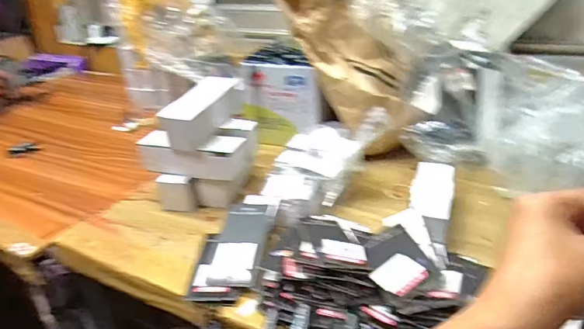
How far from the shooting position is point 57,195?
26.12 inches

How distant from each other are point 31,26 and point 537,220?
4.909ft

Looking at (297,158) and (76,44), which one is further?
(76,44)

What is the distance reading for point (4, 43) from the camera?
4.266 ft

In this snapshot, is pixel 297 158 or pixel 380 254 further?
pixel 297 158

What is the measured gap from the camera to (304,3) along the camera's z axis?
1.992ft

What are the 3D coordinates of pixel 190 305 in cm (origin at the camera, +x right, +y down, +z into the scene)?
(-9.6, 13.3, 41.9)

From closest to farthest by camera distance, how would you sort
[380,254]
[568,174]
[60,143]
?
[380,254] → [568,174] → [60,143]

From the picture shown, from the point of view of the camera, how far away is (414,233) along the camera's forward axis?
41.5 cm

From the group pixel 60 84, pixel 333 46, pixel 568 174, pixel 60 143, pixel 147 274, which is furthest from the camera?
pixel 60 84

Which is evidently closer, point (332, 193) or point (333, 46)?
point (332, 193)

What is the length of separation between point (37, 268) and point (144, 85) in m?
0.49

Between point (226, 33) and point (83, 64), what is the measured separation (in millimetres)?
599

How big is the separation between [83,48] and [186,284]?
45.59 inches

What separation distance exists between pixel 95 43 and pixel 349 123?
3.062 ft

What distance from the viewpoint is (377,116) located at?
0.52 metres

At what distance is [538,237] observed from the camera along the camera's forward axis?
234mm

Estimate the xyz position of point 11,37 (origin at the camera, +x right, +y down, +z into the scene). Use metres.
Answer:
(-0.838, -0.379, 1.324)

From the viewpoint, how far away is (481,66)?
0.64 meters

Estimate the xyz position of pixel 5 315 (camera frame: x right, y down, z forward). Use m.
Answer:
(-0.647, 0.340, 1.000)

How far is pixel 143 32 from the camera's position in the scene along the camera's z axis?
2.807 feet

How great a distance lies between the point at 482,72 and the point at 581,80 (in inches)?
5.06

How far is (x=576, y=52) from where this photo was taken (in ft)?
2.52
